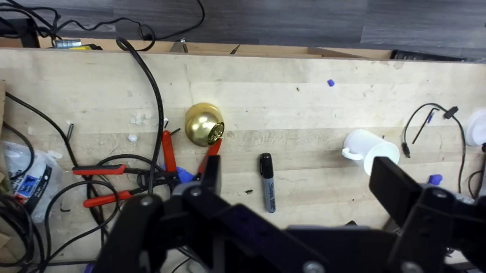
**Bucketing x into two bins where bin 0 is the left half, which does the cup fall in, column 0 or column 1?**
column 1

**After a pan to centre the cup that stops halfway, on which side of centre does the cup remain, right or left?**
right

